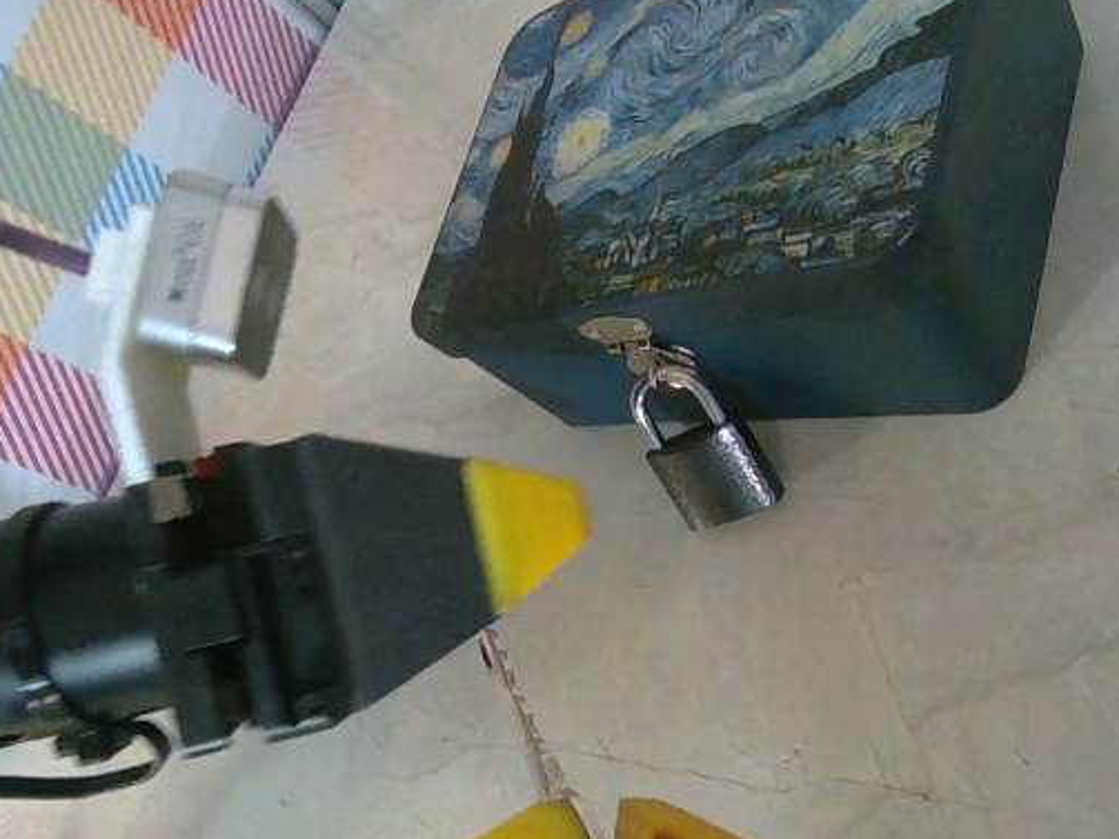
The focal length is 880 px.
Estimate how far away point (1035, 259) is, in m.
0.224
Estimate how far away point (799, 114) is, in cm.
20.3
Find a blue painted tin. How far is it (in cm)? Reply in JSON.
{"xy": [775, 190], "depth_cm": 19.9}
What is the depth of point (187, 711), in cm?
18.0
